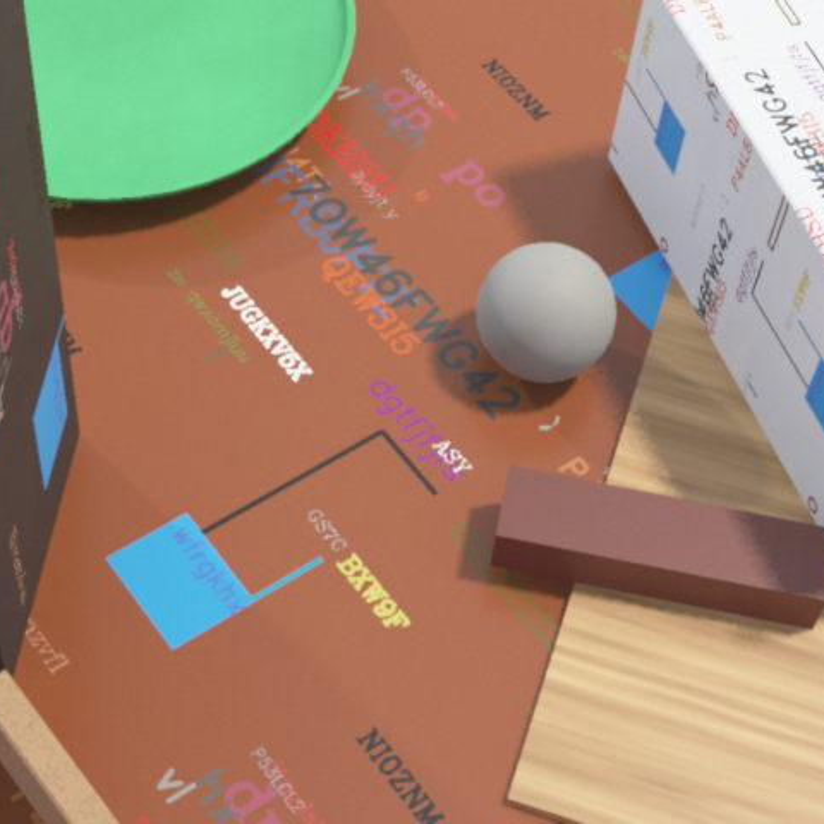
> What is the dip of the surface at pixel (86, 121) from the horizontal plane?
0°.
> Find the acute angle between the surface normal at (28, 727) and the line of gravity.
0°.
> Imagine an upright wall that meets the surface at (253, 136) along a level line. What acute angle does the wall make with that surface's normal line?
22°.
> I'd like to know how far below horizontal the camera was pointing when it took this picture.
55°.
